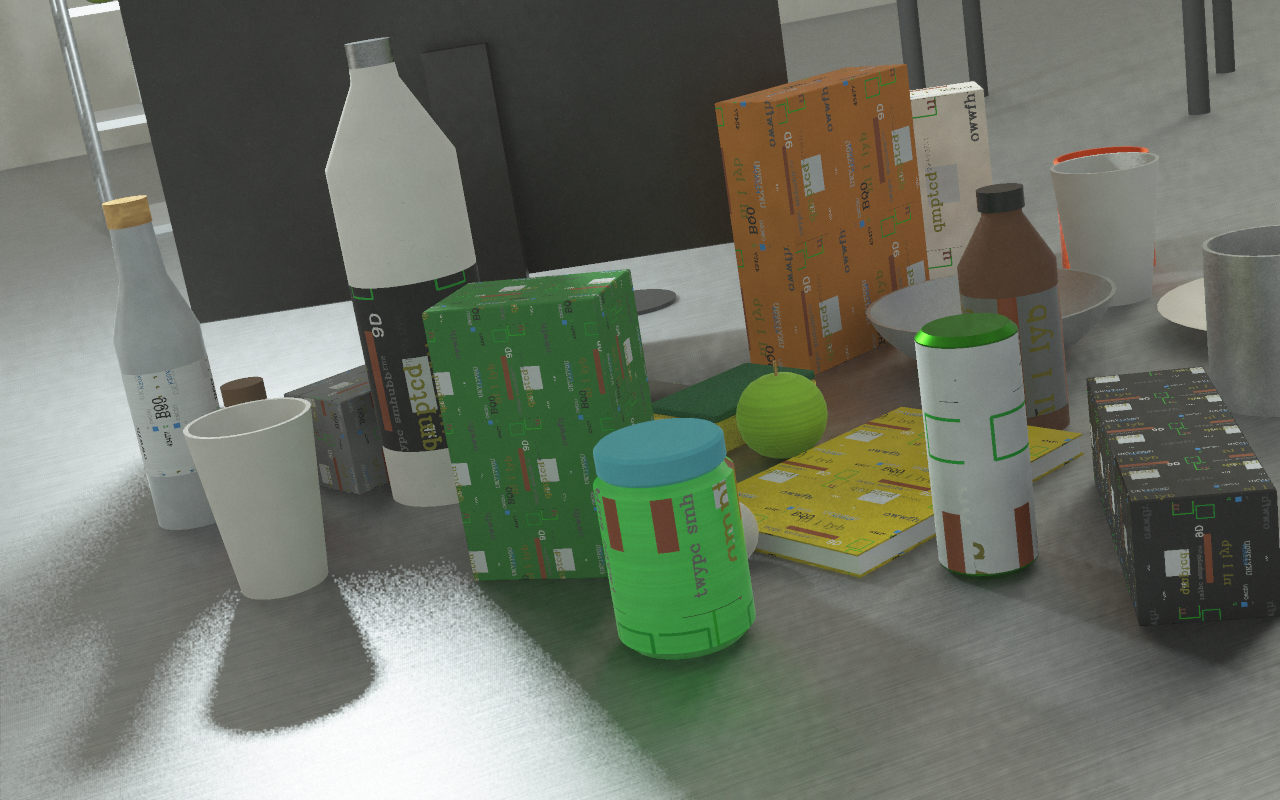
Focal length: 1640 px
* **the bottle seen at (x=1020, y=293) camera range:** 1038 mm
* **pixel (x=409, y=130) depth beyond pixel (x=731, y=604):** 238 mm
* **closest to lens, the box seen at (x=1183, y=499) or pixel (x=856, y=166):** the box seen at (x=1183, y=499)
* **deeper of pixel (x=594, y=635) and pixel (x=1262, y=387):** pixel (x=1262, y=387)
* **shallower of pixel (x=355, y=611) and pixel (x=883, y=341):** pixel (x=355, y=611)
